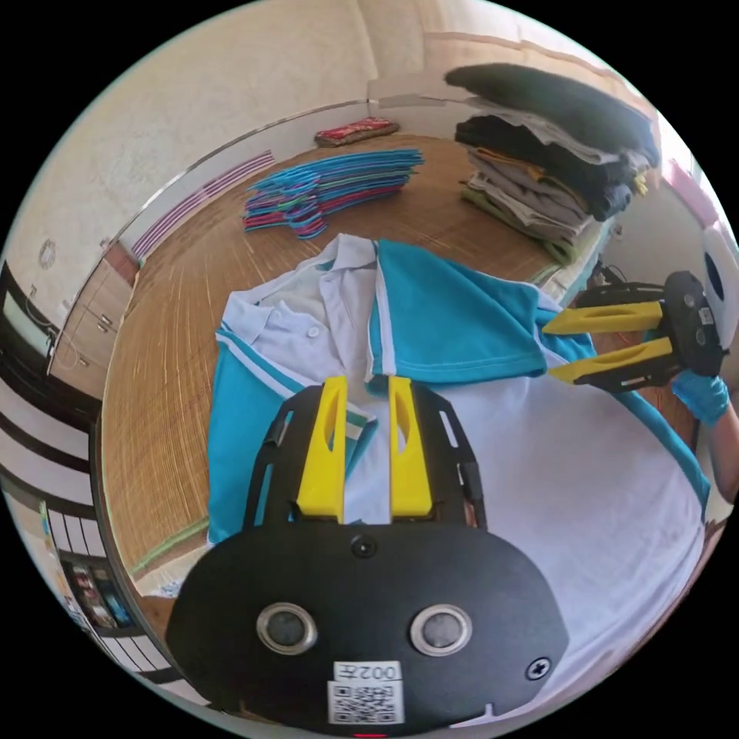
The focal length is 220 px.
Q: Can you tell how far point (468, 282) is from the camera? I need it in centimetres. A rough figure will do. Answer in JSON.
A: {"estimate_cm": 23}
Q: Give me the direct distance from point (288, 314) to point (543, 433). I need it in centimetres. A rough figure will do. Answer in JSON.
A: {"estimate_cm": 34}
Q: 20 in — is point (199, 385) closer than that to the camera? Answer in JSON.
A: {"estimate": true}
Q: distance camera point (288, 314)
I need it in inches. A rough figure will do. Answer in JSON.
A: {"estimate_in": 11}
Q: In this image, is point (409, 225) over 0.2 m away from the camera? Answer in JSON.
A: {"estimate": true}
